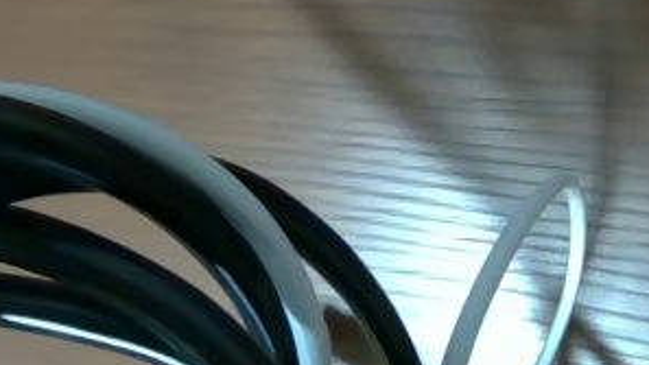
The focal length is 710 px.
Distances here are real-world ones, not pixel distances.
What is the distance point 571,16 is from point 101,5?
0.372ft

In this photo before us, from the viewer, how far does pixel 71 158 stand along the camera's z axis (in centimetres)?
8.6

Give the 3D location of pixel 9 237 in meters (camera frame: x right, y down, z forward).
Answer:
(-0.037, 0.007, 0.087)

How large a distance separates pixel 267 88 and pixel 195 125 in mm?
24

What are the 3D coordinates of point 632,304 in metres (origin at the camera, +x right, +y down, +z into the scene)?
(0.068, 0.027, 0.149)

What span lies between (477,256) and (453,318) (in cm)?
1.8

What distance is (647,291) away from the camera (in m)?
0.15

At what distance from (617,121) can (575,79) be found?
12mm

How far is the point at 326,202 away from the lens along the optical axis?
0.17 meters

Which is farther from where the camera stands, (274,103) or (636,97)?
(274,103)

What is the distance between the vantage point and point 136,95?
7.44 inches

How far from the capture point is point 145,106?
18.9 centimetres

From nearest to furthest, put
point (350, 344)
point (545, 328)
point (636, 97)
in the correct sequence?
point (636, 97)
point (545, 328)
point (350, 344)

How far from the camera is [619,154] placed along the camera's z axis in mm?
141

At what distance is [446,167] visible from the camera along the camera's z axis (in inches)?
6.23

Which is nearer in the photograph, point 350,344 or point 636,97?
point 636,97

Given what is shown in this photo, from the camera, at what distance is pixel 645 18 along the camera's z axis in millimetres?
131

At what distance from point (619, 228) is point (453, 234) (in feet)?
0.12

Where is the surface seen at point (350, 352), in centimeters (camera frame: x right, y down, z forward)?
(0.7, 4.6, 18.7)

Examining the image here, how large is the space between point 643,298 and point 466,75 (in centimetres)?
6.2

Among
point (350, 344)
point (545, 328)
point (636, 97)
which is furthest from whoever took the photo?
point (350, 344)

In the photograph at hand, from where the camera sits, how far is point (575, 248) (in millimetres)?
149

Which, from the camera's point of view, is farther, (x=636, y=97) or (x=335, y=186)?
(x=335, y=186)
